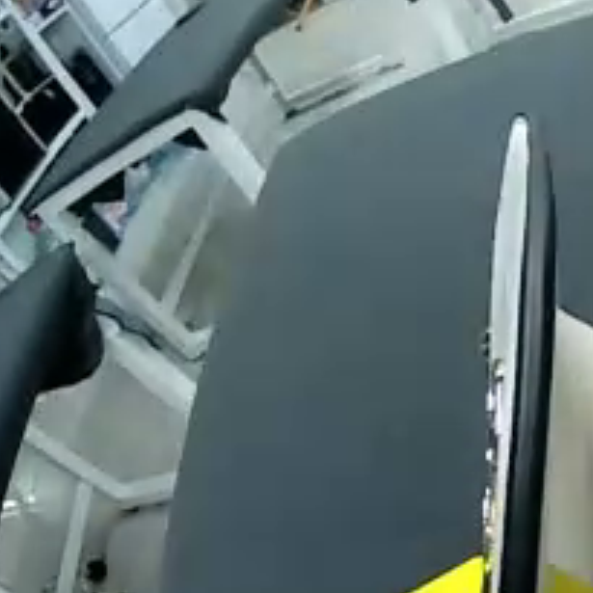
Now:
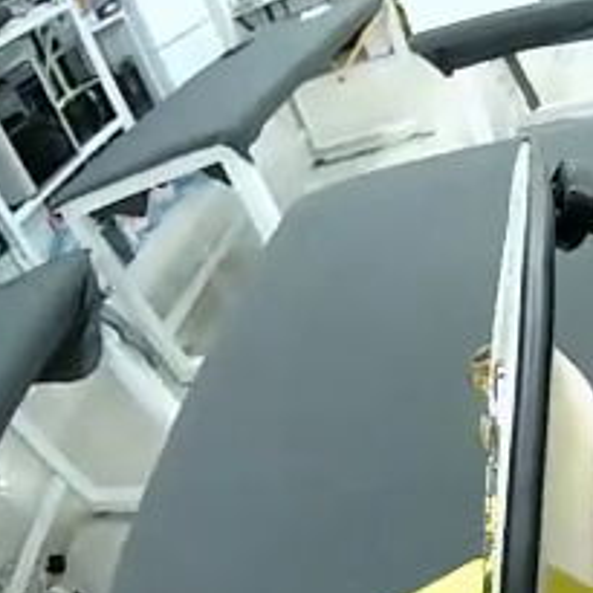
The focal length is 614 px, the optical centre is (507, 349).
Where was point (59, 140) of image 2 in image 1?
[24, 144]
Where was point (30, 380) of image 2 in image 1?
[35, 391]
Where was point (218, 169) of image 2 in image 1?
[191, 135]
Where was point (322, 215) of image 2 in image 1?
[305, 167]
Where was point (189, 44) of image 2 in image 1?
[139, 23]
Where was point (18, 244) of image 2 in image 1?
[1, 256]
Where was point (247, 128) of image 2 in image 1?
[213, 90]
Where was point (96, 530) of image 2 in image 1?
[132, 527]
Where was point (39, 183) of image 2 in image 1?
[11, 192]
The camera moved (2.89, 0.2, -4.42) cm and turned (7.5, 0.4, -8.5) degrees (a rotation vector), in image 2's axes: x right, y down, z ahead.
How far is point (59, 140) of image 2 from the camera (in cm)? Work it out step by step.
Same point in image 1: (24, 144)
Lens distortion: too large to triangulate
Depth by eye ~ 293.6 cm
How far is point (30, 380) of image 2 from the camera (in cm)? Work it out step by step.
Same point in image 1: (35, 391)
Lens distortion: too large to triangulate
Depth by eye ~ 78.5 cm
